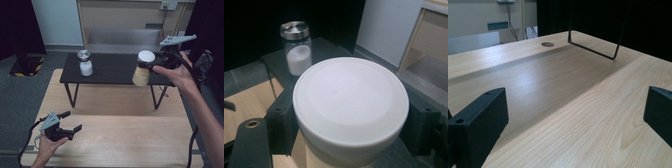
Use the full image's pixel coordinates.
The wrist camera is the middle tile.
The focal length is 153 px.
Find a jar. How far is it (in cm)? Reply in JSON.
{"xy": [351, 112], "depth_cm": 7.6}
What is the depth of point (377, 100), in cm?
8.1
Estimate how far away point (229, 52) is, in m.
0.783
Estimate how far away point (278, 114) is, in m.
0.073
